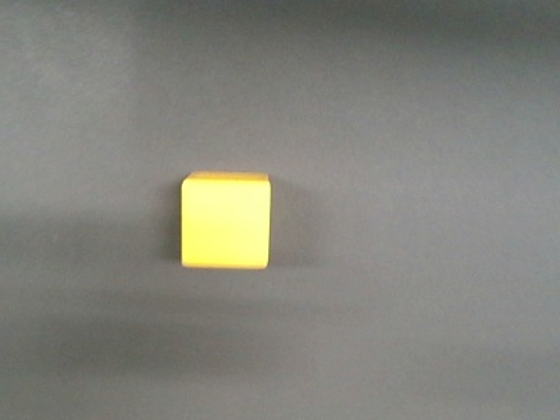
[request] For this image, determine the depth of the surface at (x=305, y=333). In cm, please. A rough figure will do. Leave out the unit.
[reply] 37
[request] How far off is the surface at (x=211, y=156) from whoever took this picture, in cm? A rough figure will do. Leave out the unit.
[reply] 35
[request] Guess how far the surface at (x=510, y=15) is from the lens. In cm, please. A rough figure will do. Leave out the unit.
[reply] 35
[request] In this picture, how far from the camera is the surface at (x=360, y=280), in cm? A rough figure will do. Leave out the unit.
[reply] 36
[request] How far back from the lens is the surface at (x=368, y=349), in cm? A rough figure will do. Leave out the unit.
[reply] 37
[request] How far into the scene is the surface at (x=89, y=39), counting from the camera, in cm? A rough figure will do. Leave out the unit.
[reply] 33
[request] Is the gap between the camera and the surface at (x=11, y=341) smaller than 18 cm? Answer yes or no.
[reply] no
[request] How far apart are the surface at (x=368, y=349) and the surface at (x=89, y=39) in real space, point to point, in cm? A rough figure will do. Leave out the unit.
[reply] 27
